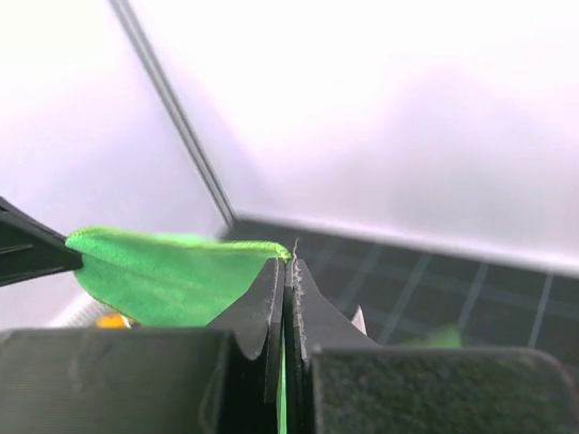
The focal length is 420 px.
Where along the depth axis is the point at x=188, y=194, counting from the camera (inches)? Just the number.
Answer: 43.1
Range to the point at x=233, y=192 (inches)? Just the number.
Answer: 44.9
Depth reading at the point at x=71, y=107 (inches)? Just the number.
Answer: 32.8
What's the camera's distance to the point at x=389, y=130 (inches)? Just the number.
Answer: 29.3
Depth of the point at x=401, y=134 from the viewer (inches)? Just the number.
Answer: 28.9
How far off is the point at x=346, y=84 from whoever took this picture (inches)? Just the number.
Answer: 28.8
